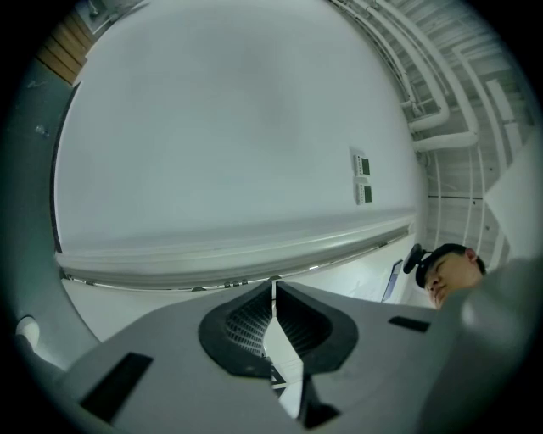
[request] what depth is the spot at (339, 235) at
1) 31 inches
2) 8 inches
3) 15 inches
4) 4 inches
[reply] 3
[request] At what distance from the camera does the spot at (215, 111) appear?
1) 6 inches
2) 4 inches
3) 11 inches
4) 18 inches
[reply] 3
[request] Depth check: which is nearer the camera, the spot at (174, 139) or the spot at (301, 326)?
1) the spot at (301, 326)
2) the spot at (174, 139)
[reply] 1
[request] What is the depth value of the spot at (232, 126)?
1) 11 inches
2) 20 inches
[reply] 1
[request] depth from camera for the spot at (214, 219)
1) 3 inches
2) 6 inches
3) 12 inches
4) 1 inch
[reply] 3
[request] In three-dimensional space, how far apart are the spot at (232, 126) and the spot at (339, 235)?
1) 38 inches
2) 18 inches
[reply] 2
